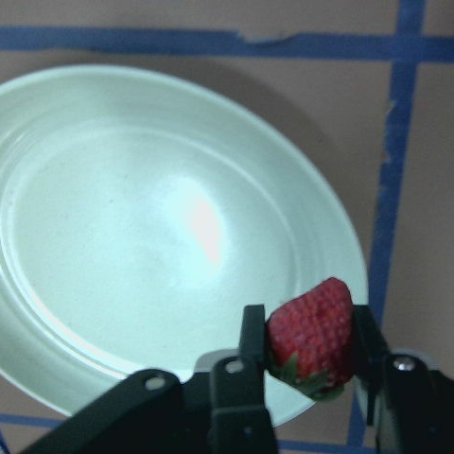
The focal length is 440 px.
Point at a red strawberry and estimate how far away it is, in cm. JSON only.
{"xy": [309, 330], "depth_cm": 13.4}
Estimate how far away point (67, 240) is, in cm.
20.9
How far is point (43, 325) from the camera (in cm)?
23.2
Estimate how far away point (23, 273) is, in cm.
21.9
